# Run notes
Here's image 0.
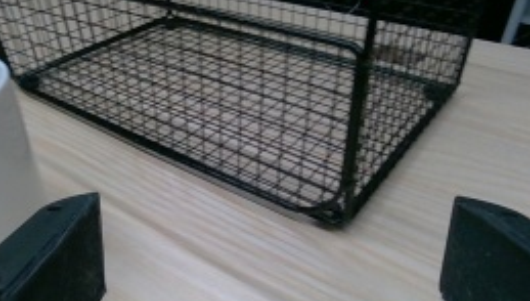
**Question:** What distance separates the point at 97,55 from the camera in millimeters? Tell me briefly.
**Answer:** 434 mm or so.

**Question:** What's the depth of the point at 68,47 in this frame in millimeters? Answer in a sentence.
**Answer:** That's 455 mm.

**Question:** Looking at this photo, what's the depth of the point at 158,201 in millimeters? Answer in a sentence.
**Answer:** The camera is 259 mm from the point at 158,201.

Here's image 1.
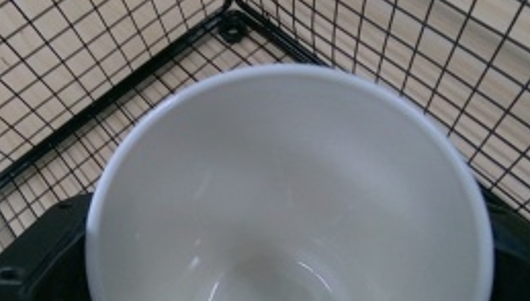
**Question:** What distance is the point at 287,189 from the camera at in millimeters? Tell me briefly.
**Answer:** 99 mm from the camera.

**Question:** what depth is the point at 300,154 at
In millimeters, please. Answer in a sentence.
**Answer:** Its depth is about 93 mm.

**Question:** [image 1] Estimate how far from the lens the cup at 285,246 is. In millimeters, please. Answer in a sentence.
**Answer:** It's about 115 mm away.

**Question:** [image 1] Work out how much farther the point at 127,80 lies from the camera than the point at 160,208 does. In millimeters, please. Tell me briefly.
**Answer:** By about 144 mm.

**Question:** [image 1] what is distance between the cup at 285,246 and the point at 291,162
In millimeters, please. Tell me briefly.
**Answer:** Somewhere around 30 mm.

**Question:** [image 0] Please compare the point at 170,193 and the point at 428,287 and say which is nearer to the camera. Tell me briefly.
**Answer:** Closer: the point at 428,287

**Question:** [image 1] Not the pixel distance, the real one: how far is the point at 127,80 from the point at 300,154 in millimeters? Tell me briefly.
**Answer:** Around 162 mm, point to point.

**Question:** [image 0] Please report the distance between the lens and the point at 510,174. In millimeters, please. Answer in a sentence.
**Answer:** I'd estimate 292 mm.

